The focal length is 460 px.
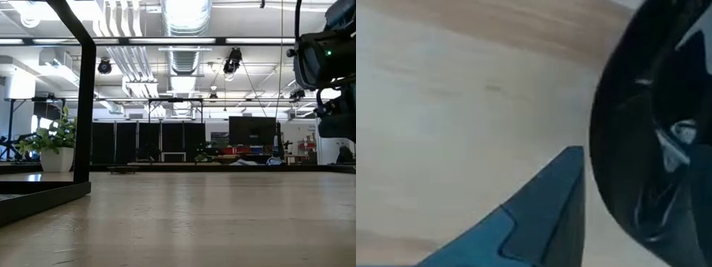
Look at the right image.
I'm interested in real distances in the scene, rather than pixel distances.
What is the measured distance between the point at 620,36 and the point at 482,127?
4.0 cm

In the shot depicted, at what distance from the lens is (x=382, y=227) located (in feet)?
0.406

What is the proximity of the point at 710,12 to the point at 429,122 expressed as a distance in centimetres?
6.9

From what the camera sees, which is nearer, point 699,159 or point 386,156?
point 699,159

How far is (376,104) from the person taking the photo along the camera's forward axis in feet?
0.371

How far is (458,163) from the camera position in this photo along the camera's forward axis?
0.120m

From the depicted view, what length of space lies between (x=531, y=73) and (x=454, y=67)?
1.8 centimetres

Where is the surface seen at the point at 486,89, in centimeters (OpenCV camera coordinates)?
(-1.1, -1.1, 11.4)

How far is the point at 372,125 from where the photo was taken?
115 millimetres

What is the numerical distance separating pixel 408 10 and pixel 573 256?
0.210 ft

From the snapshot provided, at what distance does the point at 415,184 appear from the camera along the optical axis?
0.121 metres

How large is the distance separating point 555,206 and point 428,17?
0.056m

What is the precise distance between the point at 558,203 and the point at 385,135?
56 mm

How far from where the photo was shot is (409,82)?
112 mm

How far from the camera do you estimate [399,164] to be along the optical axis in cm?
11.9

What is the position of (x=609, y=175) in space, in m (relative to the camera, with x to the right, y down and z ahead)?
(0.017, 0.009, 0.104)

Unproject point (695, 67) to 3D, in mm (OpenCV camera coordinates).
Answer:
(36, -15, 99)

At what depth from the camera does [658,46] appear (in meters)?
0.094

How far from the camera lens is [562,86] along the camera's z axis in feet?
0.377

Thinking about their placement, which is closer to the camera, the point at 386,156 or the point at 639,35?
the point at 639,35
